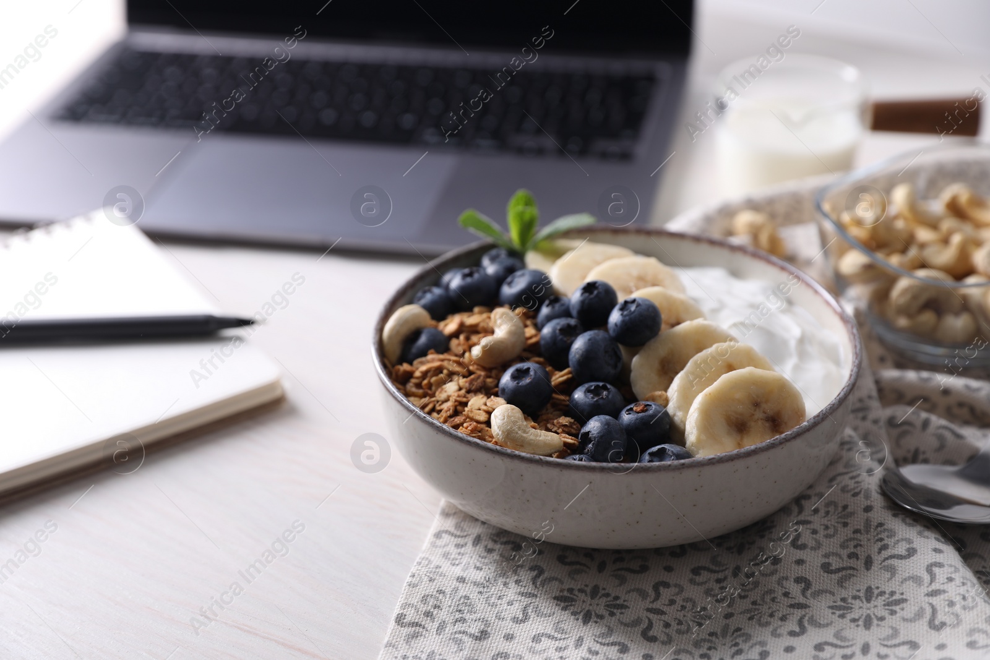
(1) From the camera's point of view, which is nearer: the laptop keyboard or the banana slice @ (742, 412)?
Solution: banana slice
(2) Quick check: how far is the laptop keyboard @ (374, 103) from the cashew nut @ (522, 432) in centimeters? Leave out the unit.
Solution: 33.0
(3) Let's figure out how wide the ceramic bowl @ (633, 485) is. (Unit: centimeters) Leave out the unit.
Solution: 12.6
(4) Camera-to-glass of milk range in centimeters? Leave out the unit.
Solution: 63.0
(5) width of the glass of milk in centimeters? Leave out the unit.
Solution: 7.6
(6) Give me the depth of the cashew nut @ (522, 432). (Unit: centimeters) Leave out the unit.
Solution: 38.8
